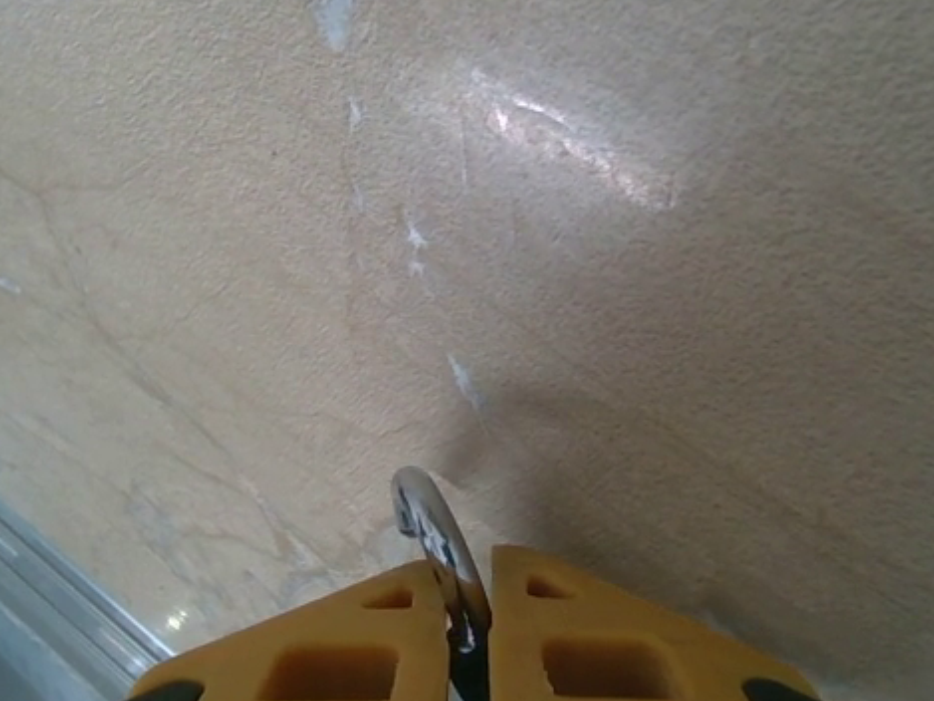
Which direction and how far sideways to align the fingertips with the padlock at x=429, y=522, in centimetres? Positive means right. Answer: -0.6
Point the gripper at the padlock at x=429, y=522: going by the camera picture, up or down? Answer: up
